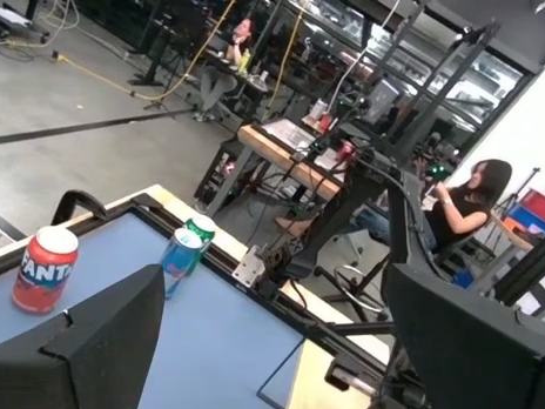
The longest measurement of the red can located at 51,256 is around 12.8 cm.
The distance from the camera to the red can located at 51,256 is 49.2 cm.
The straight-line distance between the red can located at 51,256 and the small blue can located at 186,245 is 22.4 cm.
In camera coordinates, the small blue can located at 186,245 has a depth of 65.6 cm.
